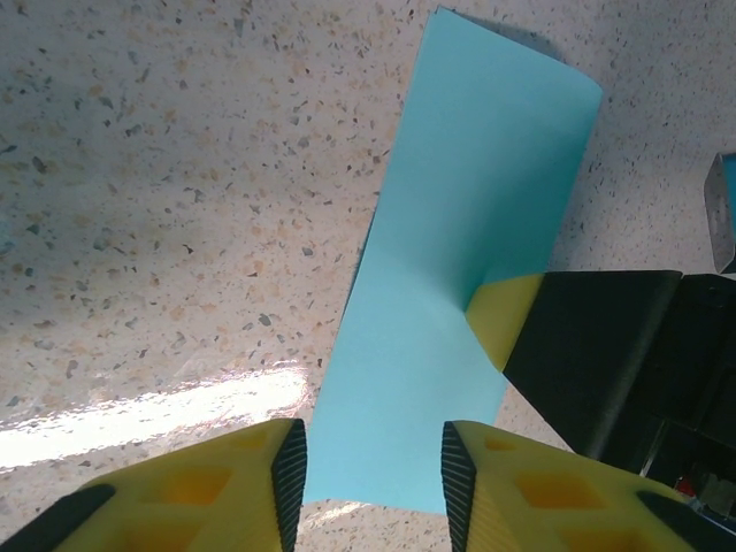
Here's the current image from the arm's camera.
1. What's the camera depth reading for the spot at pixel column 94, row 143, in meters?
0.108 m.
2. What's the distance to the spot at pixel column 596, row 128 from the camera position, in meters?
0.236 m.
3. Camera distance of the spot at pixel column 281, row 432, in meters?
0.080 m.
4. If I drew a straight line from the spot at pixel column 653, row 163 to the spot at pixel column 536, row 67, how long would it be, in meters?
0.143 m.
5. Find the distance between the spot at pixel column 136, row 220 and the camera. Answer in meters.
0.118 m.
